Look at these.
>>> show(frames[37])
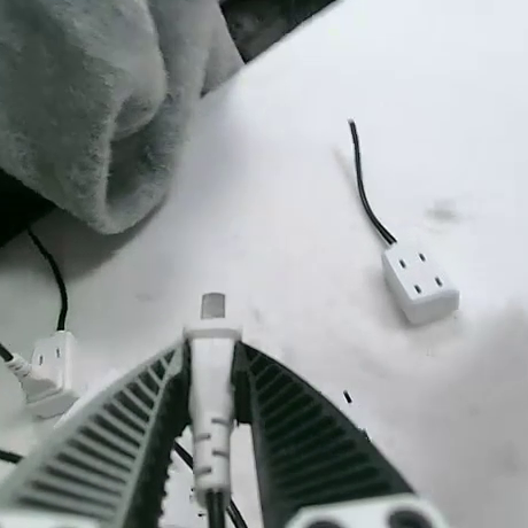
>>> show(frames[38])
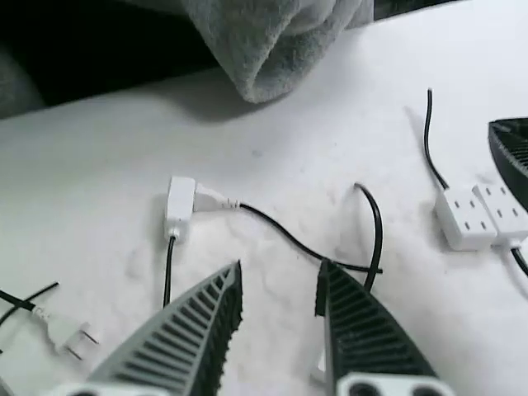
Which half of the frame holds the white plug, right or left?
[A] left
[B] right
B

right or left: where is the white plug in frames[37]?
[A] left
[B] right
B

